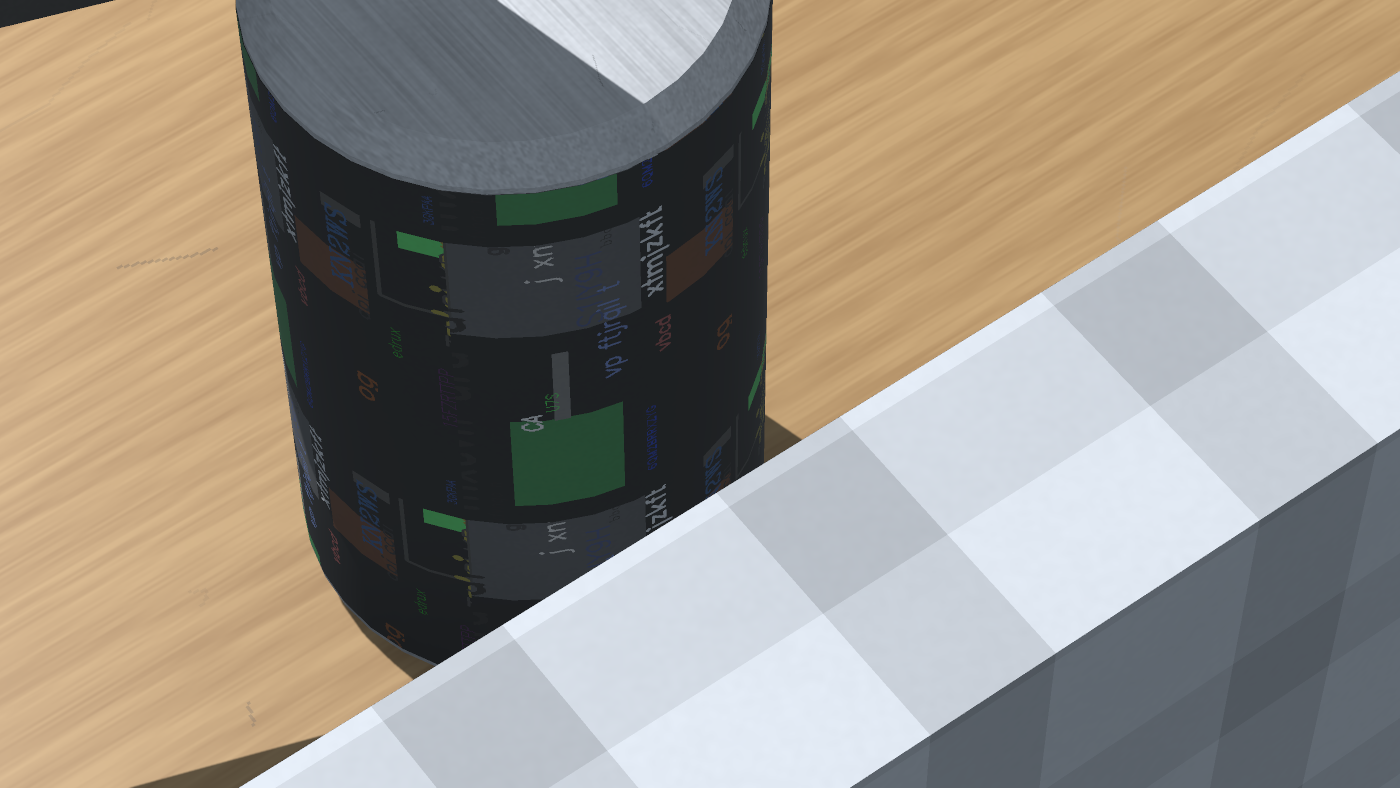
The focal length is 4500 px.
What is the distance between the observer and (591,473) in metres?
0.587

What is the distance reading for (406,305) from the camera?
0.558 m

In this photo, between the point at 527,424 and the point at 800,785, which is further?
the point at 527,424

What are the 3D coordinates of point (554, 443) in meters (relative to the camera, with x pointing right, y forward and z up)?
(-0.019, 0.580, -0.006)

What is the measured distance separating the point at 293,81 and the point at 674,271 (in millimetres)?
54

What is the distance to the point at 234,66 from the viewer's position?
2.283 feet

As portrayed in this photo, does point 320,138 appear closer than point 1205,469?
No

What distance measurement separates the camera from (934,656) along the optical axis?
25.3 centimetres

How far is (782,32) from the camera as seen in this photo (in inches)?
27.54

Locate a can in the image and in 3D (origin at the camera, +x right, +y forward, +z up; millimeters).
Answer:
(510, 284), at (-23, 550, 13)

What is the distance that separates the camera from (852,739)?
250mm

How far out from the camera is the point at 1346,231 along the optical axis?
0.270m

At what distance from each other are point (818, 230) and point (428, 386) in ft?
0.397

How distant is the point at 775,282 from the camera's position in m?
0.672

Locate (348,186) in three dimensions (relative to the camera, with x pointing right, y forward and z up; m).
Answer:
(-0.042, 0.543, 0.025)

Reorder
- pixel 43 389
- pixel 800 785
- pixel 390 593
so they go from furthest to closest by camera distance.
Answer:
pixel 43 389
pixel 390 593
pixel 800 785

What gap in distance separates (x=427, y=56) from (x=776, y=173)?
0.492 ft

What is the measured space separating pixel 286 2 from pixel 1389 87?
28.6cm
